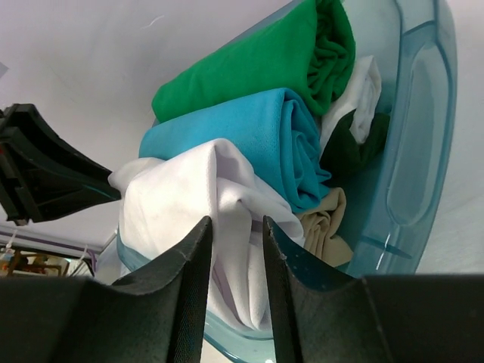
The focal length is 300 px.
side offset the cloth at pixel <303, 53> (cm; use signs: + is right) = 4.2
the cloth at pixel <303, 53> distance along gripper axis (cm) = 10.1
